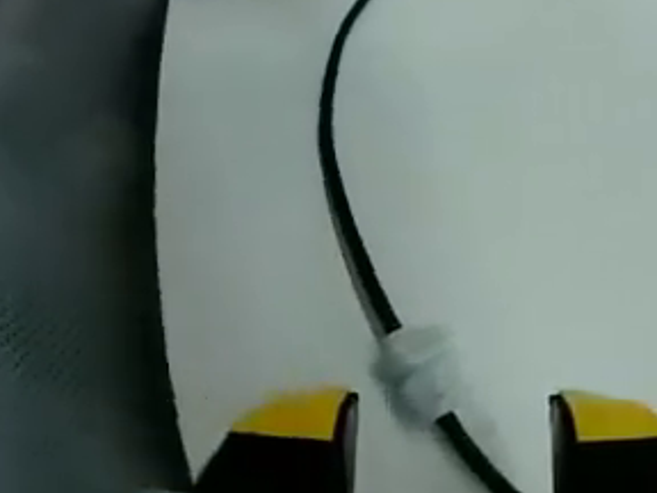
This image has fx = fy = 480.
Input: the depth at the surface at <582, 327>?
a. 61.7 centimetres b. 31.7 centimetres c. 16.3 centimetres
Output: c
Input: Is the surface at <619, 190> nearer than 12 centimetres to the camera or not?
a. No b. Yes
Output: a
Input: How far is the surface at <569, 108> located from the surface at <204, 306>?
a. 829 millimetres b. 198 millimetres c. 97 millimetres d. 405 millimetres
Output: b
